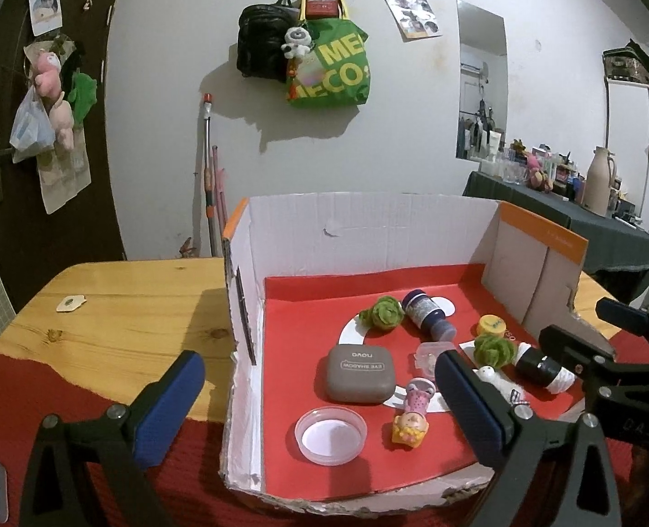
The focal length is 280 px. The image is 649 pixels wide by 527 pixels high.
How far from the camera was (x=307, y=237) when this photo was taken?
0.26 metres

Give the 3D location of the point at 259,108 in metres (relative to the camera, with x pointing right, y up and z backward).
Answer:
(-0.266, 0.648, -1.016)

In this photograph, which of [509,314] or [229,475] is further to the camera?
[509,314]

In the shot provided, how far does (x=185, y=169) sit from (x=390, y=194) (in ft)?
3.78

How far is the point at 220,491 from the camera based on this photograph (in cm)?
11.0

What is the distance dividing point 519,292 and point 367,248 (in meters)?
0.17

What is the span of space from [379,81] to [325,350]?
1162mm

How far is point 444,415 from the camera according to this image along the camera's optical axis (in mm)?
156

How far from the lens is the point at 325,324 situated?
250 millimetres

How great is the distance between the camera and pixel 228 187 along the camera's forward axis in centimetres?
116.0

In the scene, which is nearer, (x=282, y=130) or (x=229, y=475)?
(x=229, y=475)

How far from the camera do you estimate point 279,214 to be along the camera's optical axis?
0.805 ft

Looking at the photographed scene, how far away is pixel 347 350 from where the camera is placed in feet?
0.64

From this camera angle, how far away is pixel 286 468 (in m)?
0.13

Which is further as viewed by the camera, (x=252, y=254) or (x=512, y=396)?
(x=252, y=254)

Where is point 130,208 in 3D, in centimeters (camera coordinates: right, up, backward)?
(-99.1, 28.8, -116.4)

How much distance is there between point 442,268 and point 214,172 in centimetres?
106.9

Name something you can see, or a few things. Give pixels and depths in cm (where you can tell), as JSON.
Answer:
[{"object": "doll", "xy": [412, 416], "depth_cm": 13.8}, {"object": "brown case", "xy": [359, 373], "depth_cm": 17.4}, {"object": "clear dish", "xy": [331, 434]}]
